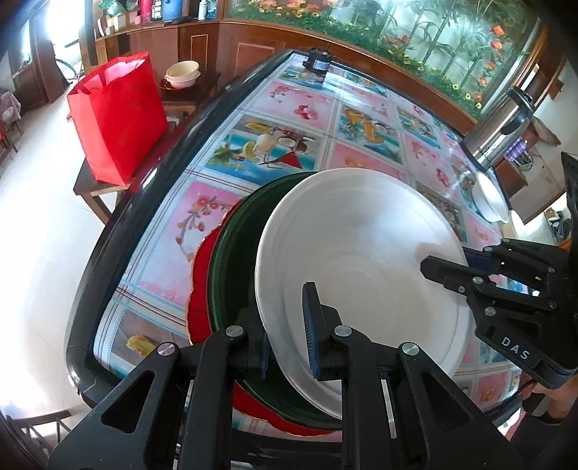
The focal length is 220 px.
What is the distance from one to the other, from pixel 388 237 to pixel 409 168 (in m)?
0.245

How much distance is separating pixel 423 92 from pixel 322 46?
2.100ft

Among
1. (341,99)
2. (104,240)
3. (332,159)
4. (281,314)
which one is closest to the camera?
(281,314)

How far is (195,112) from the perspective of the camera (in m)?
0.286

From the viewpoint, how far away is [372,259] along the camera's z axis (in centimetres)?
16.0

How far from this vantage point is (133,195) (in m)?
0.197

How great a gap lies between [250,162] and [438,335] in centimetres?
25.6

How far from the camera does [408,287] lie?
0.490 ft

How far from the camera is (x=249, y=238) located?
0.130m

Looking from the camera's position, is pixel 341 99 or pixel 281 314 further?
pixel 341 99

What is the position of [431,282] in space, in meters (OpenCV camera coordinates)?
(0.111, 0.036, 0.143)

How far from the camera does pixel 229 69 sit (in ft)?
3.606

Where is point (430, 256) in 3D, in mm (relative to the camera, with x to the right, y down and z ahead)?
(103, 15, 136)

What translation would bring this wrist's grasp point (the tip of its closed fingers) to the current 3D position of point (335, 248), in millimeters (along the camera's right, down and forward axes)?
(34, -26, 24)

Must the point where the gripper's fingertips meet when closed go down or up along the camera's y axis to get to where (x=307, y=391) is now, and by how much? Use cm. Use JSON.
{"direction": "down", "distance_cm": 3.0}

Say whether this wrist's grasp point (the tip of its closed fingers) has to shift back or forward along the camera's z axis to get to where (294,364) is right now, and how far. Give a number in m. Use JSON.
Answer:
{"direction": "back", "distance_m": 0.049}

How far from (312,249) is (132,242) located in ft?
0.554

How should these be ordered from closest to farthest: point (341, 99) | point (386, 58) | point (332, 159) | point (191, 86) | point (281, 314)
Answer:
1. point (281, 314)
2. point (332, 159)
3. point (341, 99)
4. point (191, 86)
5. point (386, 58)

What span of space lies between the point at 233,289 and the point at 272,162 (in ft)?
0.626

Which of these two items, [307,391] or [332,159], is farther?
[332,159]

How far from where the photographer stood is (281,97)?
0.342 m

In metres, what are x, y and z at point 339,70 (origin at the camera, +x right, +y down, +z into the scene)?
(0.146, -0.460, 0.482)

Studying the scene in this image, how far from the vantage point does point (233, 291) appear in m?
0.112

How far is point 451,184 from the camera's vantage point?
1.155 ft

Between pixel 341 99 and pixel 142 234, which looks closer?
pixel 142 234

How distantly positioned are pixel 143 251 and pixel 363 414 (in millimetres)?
208

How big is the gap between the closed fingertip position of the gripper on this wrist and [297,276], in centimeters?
1.4
